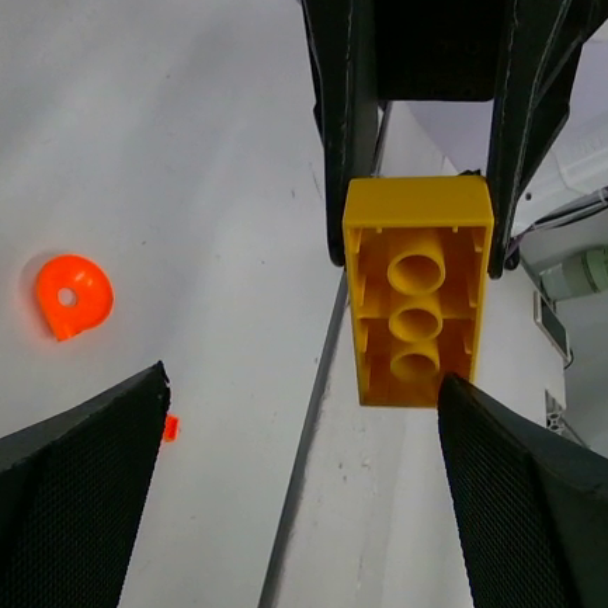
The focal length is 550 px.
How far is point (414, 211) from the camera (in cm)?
11.5
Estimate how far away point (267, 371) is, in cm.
45.9
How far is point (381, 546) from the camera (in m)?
0.51
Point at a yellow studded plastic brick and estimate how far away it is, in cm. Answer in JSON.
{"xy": [417, 232], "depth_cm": 12.0}
